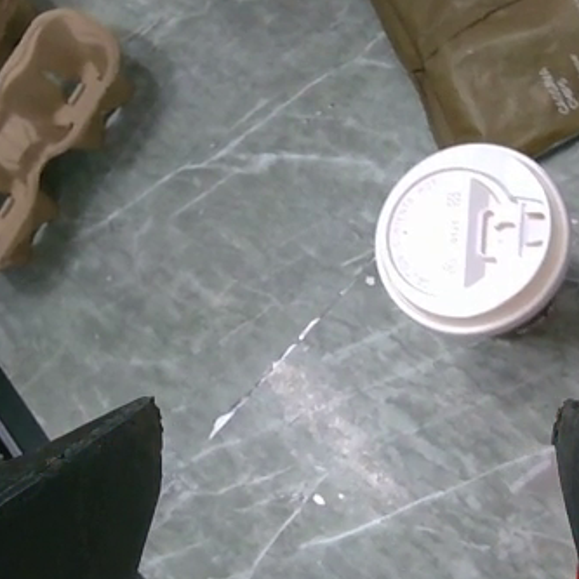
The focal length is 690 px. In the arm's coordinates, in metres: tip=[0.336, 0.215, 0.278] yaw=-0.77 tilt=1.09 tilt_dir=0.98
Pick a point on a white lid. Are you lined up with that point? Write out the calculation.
White lid: pixel (472, 239)
Spot straight below the gripper: (529, 440)
Gap right in the image ≈ -0.006 m
Gap up in the image ≈ 0.085 m
Image right, in the arm's axes = (cos(yaw), sin(yaw)) = (cos(-0.77), sin(-0.77)) = (0.718, -0.696)
Image up, in the arm's axes = (-sin(yaw), cos(yaw)) = (0.696, 0.718)
Move = gap right · image right + gap up · image up = -0.006 · (0.718, -0.696) + 0.085 · (0.696, 0.718) = (0.055, 0.065) m
Goal = tip + move = (0.336, 0.215) + (0.055, 0.065) = (0.391, 0.280) m
Distance to move = √(0.055² + 0.065²) = 0.085 m
Lined up (within 0.02 m)? 0.085 ≥ 0.02, so no
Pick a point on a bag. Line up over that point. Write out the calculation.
Bag: pixel (531, 25)
Spot straight below the gripper: (529, 440)
Gap right in the image ≈ 0.017 m
Gap up in the image ≈ 0.237 m
Image right, in the arm's axes = (cos(yaw), sin(yaw)) = (cos(-0.77), sin(-0.77)) = (0.718, -0.696)
Image up, in the arm's axes = (-sin(yaw), cos(yaw)) = (0.696, 0.718)
Move = gap right · image right + gap up · image up = 0.017 · (0.718, -0.696) + 0.237 · (0.696, 0.718) = (0.177, 0.158) m
Goal = tip + move = (0.336, 0.215) + (0.177, 0.158) = (0.513, 0.373) m
Distance to move = √(0.177² + 0.158²) = 0.237 m
Already lined up (within 0.02 m)? 0.237 ≥ 0.02, so no
